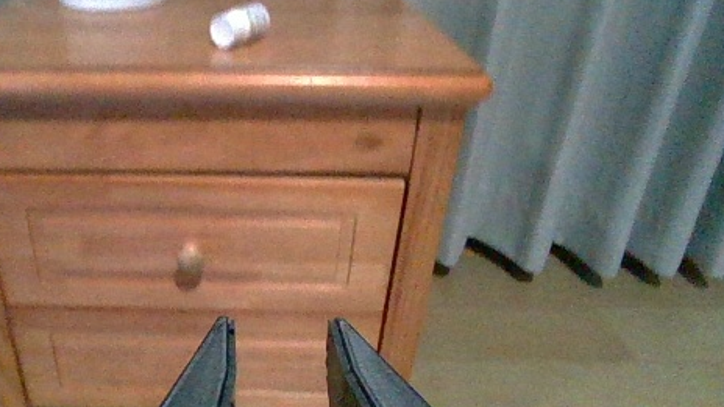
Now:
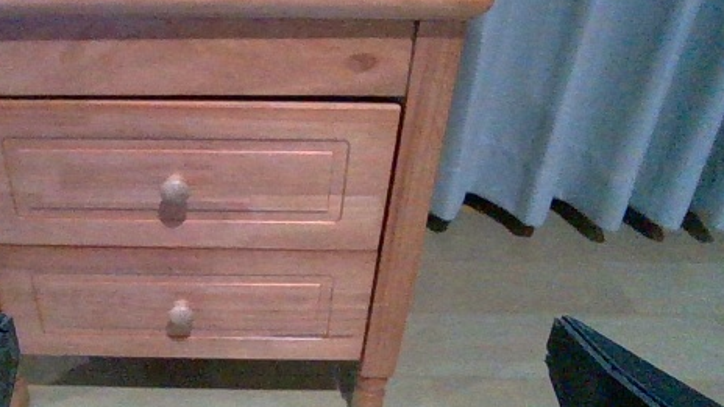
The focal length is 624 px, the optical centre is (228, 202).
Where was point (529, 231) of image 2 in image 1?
[529, 277]
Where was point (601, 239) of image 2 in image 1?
[599, 284]
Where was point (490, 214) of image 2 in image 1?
[491, 259]
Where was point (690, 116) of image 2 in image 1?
[683, 167]
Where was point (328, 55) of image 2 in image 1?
[337, 136]
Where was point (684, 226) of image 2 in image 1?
[680, 272]
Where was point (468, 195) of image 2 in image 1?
[470, 240]
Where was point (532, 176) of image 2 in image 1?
[532, 224]
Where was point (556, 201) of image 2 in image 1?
[555, 247]
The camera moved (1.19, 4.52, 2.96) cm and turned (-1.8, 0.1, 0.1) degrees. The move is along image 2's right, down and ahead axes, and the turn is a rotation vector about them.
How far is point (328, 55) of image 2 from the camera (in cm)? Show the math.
In image 1: (337, 136)
Lens distortion: small
Corrected for the turn = (337, 136) rotated by (1.8, -0.1, -0.1) degrees = (336, 116)
Shift in y = 116 - 55 = 61 px
Pixels from centre = 116 - 202 = -86 px
Depth = (focal length * move down - pixels from centre * move ahead) / shift = (624 * 4.52 - (-86) * 2.96) / 61 = (2820.48 - (-254.56)) / 61 = 3075.04 / 61 = 50.4 cm
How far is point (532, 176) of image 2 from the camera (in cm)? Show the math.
In image 1: (532, 224)
Lens distortion: small
Corrected for the turn = (532, 224) rotated by (1.8, -0.1, -0.1) degrees = (530, 204)
Shift in y = 204 - 176 = 28 px
Pixels from centre = 204 - 202 = 2 px
Depth = (focal length * move down - pixels from centre * move ahead) / shift = (624 * 4.52 - 2 * 2.96) / 28 = (2820.48 - 5.92) / 28 = 2814.56 / 28 = 100.5 cm
